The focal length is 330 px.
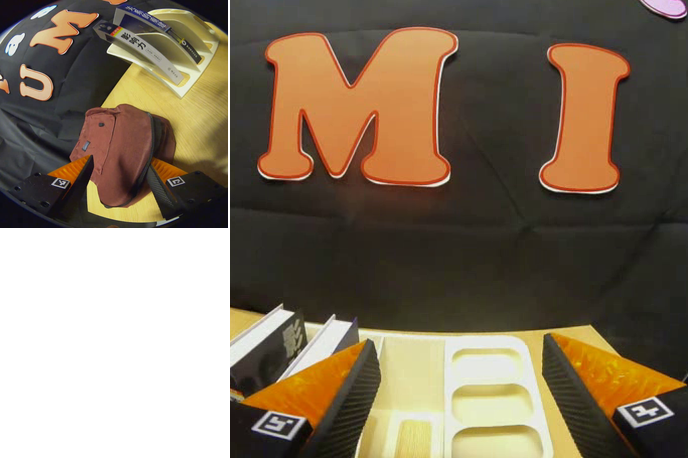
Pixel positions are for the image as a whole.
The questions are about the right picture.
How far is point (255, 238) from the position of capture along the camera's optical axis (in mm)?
559

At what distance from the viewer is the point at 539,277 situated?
606 mm

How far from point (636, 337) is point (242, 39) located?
1.145m

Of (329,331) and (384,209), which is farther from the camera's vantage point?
(384,209)

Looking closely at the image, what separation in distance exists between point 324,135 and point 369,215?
17.3 centimetres

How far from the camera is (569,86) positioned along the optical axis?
455mm

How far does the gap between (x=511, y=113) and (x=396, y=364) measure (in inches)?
17.47

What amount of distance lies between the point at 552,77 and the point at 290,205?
0.521m

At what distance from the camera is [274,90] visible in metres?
0.448

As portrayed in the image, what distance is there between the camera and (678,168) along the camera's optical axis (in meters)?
0.517

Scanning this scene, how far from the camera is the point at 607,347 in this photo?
0.615 metres

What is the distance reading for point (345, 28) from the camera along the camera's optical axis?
42.6 cm

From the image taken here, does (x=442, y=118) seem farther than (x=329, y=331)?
Yes

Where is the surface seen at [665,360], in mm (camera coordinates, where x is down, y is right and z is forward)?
(409, 544, 657)

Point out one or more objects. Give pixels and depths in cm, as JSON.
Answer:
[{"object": "bookshelf", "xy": [496, 424], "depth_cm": 25.4}]

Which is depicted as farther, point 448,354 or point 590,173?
point 590,173

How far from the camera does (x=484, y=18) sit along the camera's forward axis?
42.7 cm

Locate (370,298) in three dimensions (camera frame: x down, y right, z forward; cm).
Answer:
(16.4, -17.9, 62.8)
